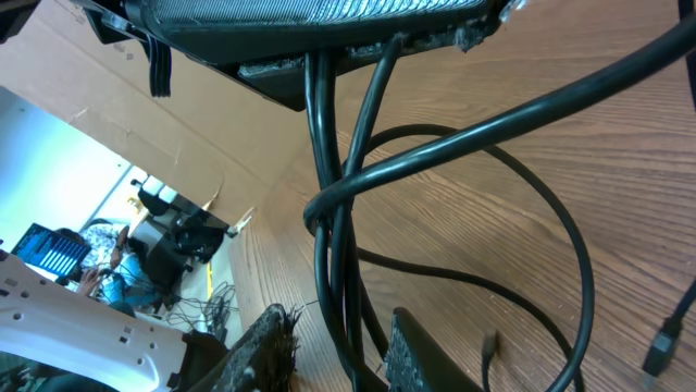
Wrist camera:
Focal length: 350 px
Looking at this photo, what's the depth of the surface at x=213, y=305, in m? The depth is 2.822 m.
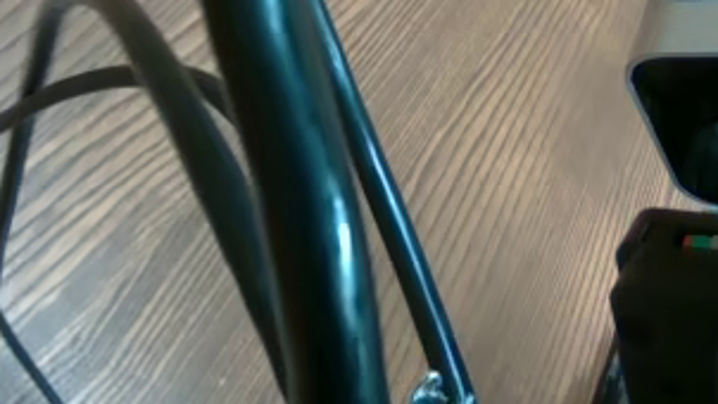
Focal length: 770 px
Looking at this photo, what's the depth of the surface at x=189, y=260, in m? The depth is 0.400 m.
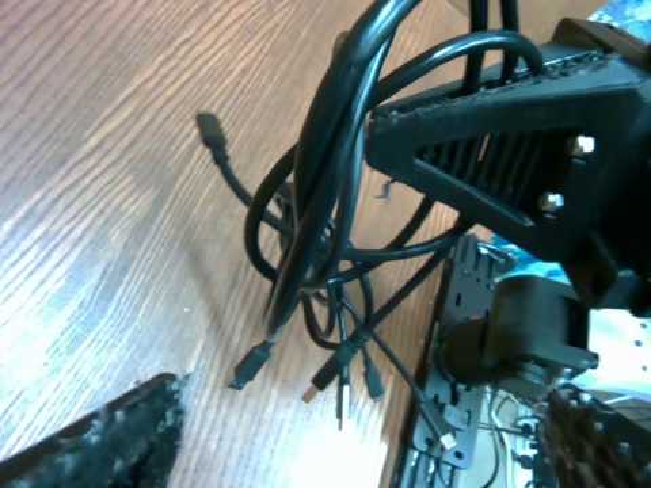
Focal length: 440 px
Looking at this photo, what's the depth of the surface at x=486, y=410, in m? The depth is 0.439 m.
